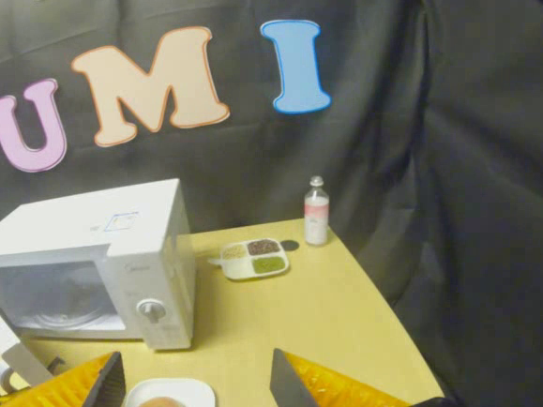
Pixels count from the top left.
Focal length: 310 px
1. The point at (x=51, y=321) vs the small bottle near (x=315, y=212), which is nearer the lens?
the point at (x=51, y=321)
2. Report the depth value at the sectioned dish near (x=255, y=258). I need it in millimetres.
709 mm
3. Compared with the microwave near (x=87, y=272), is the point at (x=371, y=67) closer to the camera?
nope
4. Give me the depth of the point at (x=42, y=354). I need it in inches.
15.5 in
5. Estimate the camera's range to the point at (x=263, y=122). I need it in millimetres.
766 mm
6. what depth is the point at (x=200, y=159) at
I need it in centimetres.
76.9 cm
